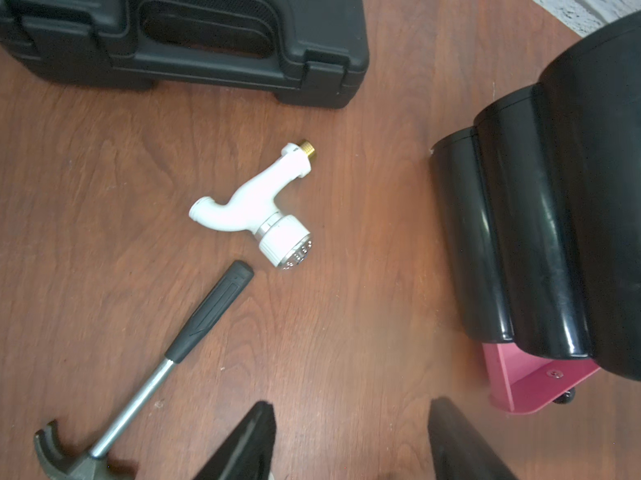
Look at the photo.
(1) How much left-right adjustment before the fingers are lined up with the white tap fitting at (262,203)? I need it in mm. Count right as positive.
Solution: -72
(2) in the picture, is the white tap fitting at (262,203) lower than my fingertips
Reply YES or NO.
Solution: NO
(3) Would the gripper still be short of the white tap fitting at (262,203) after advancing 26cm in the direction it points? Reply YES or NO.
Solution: NO
